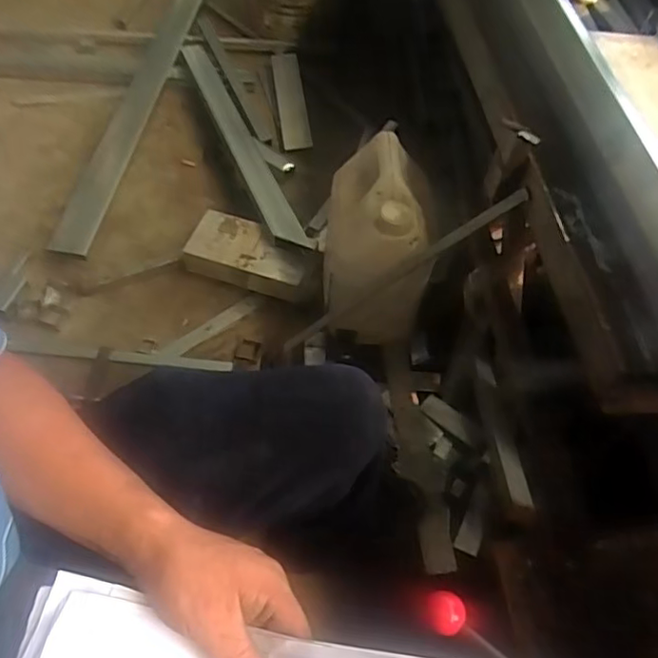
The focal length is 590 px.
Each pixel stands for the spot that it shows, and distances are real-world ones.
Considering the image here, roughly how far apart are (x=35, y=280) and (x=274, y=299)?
45.9cm

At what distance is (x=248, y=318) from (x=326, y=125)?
1.982 ft

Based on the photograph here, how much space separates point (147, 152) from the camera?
1.306m

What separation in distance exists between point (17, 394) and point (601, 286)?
603 mm

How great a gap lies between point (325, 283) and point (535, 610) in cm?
61.3

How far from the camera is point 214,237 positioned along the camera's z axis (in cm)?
107.8

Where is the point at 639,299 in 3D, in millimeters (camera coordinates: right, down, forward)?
(344, -32, 650)

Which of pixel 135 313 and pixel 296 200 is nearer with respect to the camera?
pixel 135 313

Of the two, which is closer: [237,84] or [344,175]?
[344,175]

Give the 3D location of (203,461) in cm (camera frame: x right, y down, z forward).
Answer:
(-10.6, 11.3, 49.8)

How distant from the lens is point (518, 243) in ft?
2.672

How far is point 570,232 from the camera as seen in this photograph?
0.705 metres

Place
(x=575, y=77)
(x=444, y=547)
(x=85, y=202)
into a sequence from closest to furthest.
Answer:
(x=444, y=547) → (x=575, y=77) → (x=85, y=202)

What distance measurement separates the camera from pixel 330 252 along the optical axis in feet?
3.228

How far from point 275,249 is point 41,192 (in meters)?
0.540

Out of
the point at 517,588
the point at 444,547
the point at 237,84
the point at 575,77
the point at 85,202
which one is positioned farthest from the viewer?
the point at 237,84

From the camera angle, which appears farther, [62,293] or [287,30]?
[287,30]

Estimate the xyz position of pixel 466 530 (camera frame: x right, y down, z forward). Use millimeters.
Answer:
(213, 312, 910)

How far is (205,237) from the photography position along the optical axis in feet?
3.541

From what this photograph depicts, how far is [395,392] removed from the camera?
102.7cm

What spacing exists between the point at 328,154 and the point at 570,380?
0.752m

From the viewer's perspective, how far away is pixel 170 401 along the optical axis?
1.672ft

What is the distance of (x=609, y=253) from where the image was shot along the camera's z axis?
682mm
